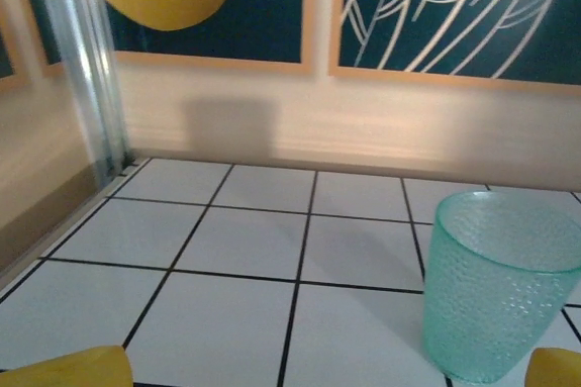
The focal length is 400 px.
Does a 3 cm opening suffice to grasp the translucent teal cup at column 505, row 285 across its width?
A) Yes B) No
B
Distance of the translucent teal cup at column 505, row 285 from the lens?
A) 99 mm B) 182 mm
B
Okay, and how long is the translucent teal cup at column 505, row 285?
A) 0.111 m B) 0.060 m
A
